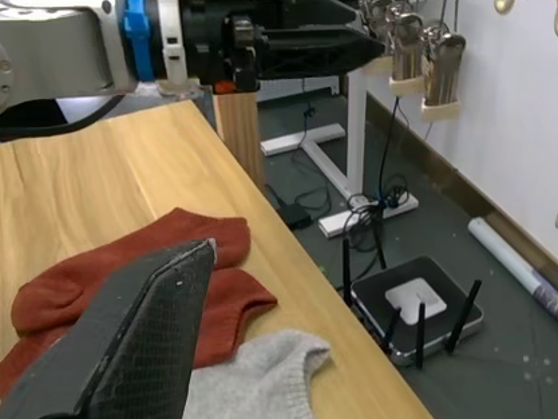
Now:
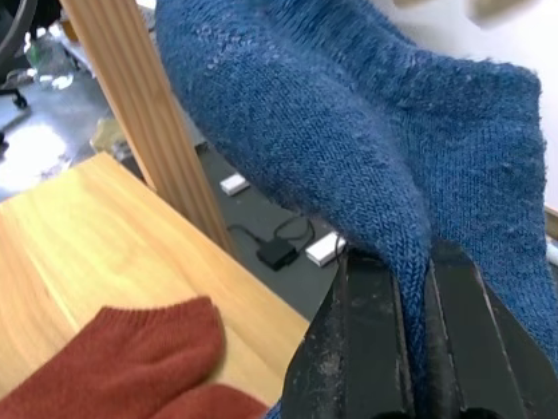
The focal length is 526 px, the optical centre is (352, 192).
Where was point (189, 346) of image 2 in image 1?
[228, 244]
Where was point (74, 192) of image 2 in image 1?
[164, 124]
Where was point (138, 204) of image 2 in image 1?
[209, 146]
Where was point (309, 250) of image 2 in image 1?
[322, 222]
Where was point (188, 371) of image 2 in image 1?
[224, 258]
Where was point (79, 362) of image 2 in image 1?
[157, 236]
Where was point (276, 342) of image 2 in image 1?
[282, 257]
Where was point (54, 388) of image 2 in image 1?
[140, 246]
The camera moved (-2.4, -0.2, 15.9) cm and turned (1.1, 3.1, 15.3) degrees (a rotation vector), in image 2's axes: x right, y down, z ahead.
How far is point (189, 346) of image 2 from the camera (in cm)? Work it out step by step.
Same point in image 1: (228, 244)
Lens distortion: small
Corrected for the turn = (228, 244) rotated by (-1.1, -3.1, -15.3) degrees = (217, 290)
Shift in y = 290 − 346 = -56 px
Pixels from centre = 290 − 192 = 98 px
Depth = (focal length × move down − pixels from centre × move ahead) / shift = (526 × (-0.2) − 98 × 15.9) / (-56) = (-105.2 − 1558.2) / (-56) = -1663.4 / (-56) = 29.7 cm
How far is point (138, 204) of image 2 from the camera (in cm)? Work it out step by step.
Same point in image 1: (209, 146)
Lens distortion: small
Corrected for the turn = (209, 146) rotated by (-1.1, -3.1, -15.3) degrees = (173, 199)
Shift in x = 173 − 138 = 35 px
Pixels from centre = 173 − 352 = -179 px
Depth = (focal length × move right − pixels from centre × move ahead) / shift = (526 × (-2.4) − (-179) × 15.9) / 35 = (-1262.4 − (-2846.1)) / 35 = 1583.7 / 35 = 45.2 cm
